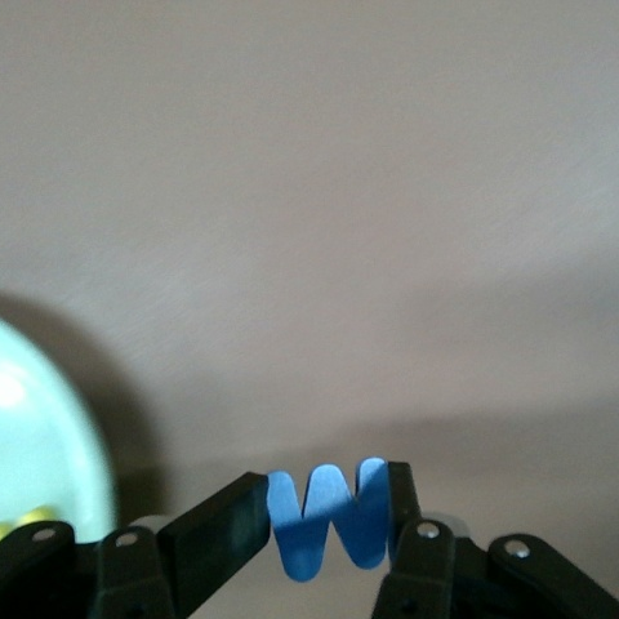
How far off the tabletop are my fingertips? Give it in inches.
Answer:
2.5
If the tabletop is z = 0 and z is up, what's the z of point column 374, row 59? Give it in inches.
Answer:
0.0
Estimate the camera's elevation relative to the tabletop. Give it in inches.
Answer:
8.9
